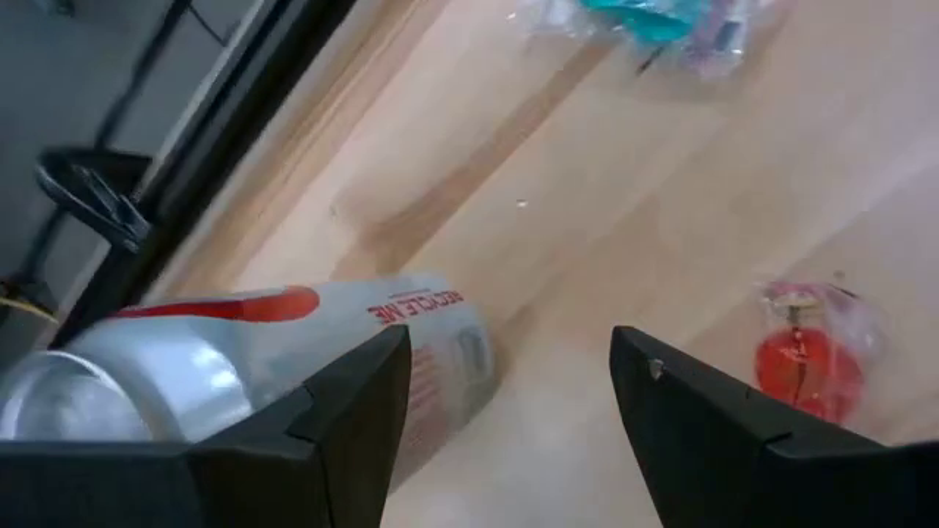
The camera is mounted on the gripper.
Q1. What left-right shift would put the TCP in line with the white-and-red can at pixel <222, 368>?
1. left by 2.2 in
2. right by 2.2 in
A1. 1

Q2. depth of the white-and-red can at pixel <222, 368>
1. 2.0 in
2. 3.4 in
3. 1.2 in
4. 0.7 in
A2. 2

